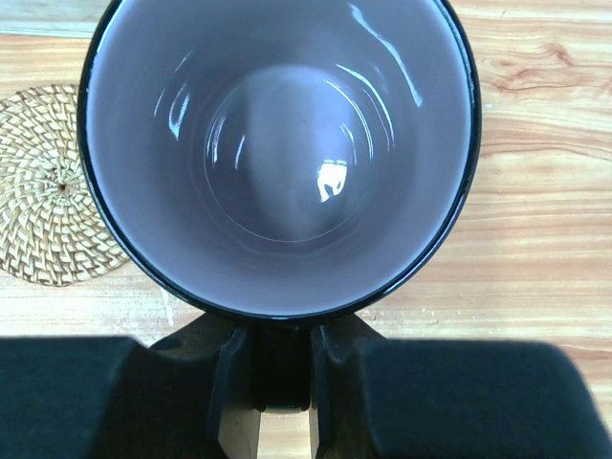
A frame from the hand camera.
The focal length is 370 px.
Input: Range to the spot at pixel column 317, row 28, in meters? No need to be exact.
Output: 0.11 m.
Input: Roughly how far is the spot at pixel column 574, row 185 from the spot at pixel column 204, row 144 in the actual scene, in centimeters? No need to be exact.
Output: 22 cm.
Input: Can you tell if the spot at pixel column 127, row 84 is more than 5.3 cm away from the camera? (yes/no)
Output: Yes.
